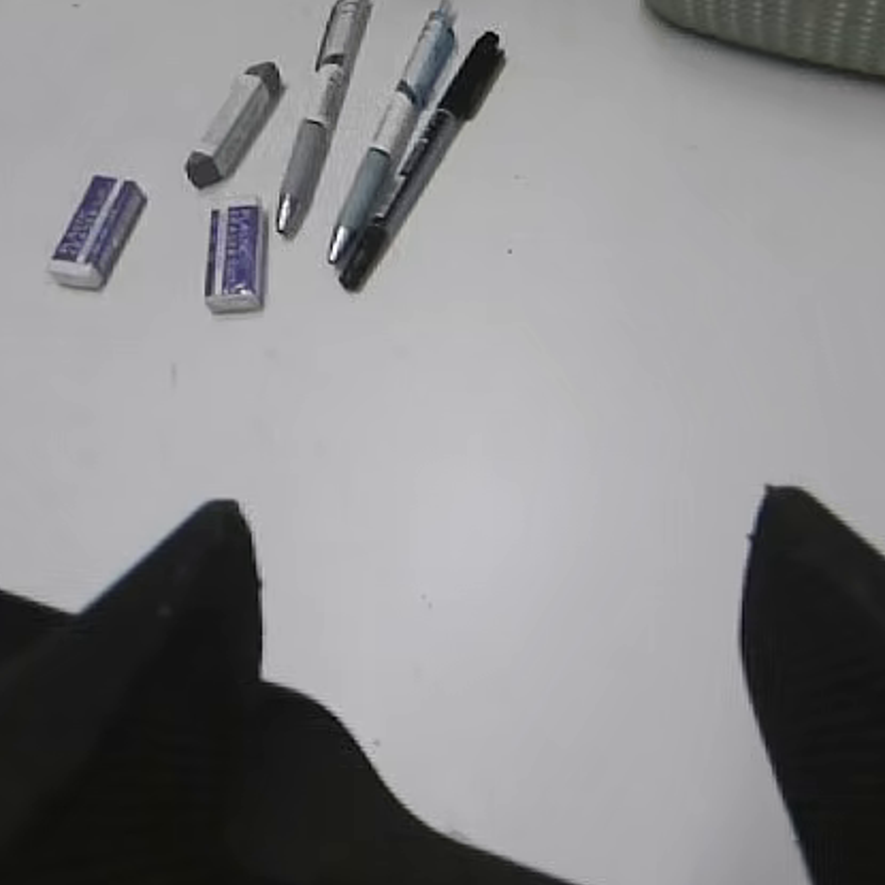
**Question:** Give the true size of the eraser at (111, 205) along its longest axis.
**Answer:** 1.9 in.

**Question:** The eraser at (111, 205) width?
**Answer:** 0.9 in.

